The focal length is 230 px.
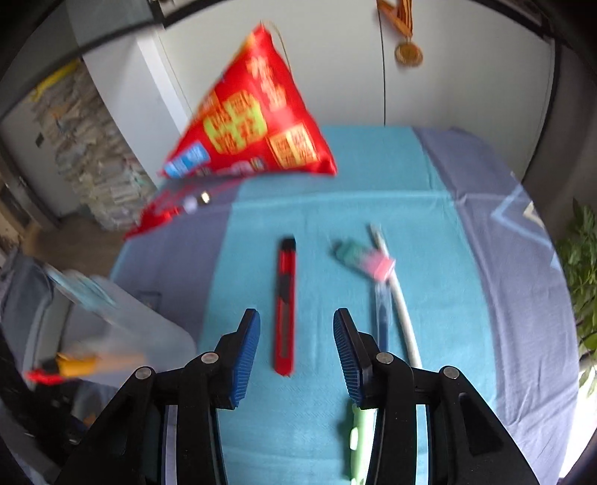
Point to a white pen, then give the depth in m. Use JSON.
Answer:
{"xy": [403, 321], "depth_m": 0.155}

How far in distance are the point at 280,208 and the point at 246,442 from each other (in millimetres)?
225

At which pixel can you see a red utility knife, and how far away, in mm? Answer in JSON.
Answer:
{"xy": [286, 299], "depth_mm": 186}

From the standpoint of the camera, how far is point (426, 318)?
156 millimetres

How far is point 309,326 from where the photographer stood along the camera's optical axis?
0.568ft

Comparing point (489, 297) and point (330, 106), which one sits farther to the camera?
point (330, 106)

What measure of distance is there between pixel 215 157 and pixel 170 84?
478 mm

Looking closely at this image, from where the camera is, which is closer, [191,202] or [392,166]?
[392,166]

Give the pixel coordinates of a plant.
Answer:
[582, 261]

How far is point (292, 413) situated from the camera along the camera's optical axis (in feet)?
0.45

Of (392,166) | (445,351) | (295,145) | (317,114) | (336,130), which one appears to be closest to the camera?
(445,351)

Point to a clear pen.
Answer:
(383, 306)

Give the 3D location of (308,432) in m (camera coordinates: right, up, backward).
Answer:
(0.009, -0.125, -0.127)

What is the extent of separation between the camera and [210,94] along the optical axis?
19.7 cm

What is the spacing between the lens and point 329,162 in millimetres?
250

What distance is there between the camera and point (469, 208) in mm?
199

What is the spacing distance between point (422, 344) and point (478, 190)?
20.6 centimetres

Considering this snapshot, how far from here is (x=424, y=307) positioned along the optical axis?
161 mm

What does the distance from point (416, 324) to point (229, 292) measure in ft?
0.53

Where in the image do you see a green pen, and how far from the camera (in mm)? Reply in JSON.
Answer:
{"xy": [358, 440], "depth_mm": 109}

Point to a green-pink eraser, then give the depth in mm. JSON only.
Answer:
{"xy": [364, 259], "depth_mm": 181}

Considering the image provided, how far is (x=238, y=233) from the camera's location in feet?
0.78

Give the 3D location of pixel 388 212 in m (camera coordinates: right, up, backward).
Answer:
(0.093, 0.043, -0.217)
